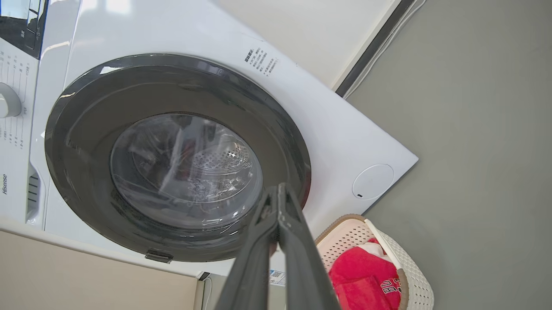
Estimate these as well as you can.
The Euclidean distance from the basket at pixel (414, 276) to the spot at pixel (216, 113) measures 42.5 cm.
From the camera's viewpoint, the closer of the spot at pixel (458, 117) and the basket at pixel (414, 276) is the basket at pixel (414, 276).
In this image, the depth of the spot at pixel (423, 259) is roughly 43.5 cm.
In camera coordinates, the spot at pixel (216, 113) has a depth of 34.6 cm.
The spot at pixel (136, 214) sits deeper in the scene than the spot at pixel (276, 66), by 12.1 cm.
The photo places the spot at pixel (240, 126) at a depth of 36.3 cm.
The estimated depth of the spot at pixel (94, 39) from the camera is 29.6 cm.
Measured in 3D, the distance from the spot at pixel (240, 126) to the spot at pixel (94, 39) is 25.3 cm.
